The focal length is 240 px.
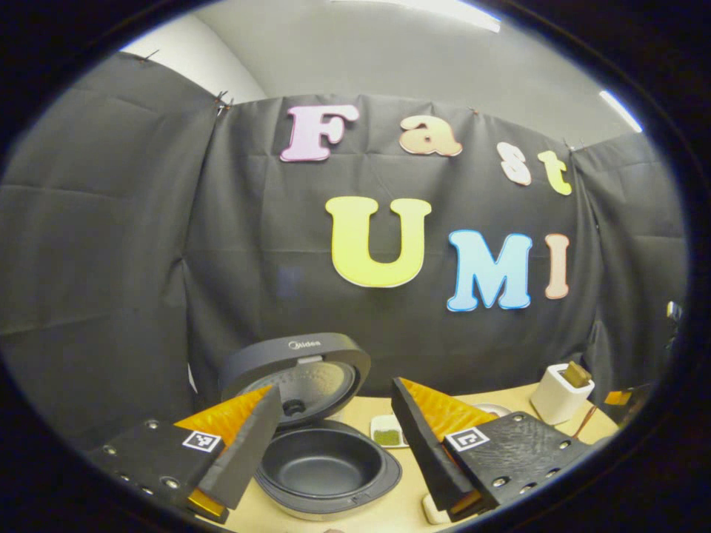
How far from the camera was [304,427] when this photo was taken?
34.5 centimetres

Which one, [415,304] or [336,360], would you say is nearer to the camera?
[336,360]

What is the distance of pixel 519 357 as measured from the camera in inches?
29.33

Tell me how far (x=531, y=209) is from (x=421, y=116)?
632 mm

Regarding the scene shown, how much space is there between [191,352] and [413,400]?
95.0cm

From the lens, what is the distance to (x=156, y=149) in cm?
52.8

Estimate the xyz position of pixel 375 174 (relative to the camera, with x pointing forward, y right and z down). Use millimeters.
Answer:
(810, 80, -384)

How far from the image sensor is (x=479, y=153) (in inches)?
30.89

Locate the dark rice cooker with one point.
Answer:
(324, 463)

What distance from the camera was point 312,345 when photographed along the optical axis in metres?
0.267

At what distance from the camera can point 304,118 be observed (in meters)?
0.820

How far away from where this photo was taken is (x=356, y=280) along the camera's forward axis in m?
0.781

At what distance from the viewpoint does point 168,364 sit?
0.562 metres

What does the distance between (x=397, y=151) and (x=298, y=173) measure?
39.5cm

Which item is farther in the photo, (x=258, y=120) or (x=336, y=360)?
(x=258, y=120)

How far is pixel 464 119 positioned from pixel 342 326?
1126 mm

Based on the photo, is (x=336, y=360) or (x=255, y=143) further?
(x=255, y=143)

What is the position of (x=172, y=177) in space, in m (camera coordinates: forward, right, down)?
(0.639, -0.680, -0.398)
